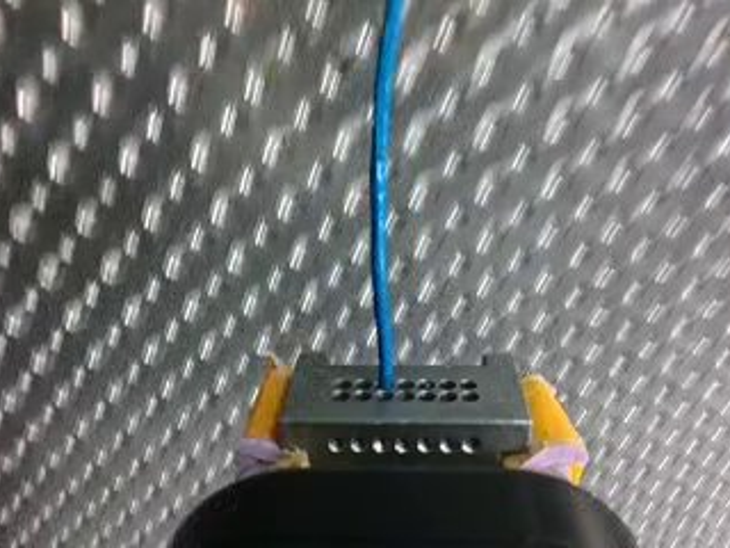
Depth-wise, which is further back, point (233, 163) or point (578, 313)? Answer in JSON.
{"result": "point (578, 313)"}
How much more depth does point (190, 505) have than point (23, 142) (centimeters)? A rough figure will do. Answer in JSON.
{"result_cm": 12}
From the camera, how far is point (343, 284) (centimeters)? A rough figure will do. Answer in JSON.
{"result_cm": 23}
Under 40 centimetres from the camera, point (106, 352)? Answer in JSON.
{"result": true}
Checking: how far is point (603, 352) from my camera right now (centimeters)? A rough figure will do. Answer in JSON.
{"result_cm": 25}
